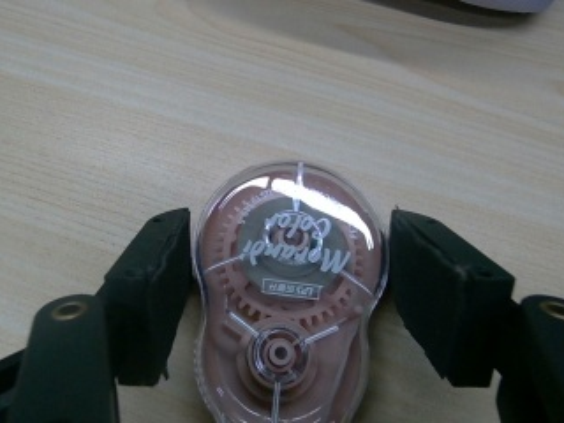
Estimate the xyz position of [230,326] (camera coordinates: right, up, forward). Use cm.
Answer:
(-1.1, -2.4, 7.8)

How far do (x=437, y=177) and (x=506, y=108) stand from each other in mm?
45

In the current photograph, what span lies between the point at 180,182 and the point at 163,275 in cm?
5.7

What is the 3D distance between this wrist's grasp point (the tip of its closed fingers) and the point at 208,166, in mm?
36

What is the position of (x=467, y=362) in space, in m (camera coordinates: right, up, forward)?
(0.034, -0.027, 0.071)

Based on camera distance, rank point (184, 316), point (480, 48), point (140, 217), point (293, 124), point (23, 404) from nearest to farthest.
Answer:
point (23, 404), point (184, 316), point (140, 217), point (293, 124), point (480, 48)

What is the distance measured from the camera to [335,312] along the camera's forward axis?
0.266 ft

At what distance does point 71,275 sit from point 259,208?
61mm

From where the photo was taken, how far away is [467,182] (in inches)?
5.15

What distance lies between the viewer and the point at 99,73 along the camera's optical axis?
142 mm

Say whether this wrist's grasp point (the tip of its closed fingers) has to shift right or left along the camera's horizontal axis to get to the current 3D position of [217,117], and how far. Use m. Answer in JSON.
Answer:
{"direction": "left", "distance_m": 0.024}

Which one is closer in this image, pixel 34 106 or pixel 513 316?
pixel 513 316

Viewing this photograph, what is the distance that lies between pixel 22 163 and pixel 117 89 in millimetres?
42

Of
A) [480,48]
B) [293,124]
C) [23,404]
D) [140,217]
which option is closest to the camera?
[23,404]

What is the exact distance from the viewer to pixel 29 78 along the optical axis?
138mm

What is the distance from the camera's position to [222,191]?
91 millimetres

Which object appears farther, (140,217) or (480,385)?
(140,217)

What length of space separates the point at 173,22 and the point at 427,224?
5.26 inches

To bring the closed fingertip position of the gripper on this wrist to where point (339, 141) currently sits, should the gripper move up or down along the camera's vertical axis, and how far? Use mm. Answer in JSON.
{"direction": "up", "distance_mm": 31}

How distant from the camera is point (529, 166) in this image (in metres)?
0.14

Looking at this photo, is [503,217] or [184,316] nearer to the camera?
[184,316]

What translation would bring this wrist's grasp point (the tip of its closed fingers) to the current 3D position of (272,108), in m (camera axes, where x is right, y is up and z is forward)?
(-0.005, 0.044, 0.027)

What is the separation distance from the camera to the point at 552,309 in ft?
0.22

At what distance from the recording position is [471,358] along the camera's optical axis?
7.1 cm

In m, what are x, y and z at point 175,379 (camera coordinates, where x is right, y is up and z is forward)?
(-0.027, -0.043, 0.096)

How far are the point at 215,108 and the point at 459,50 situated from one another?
0.10 m

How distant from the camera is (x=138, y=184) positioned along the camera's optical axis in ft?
0.40
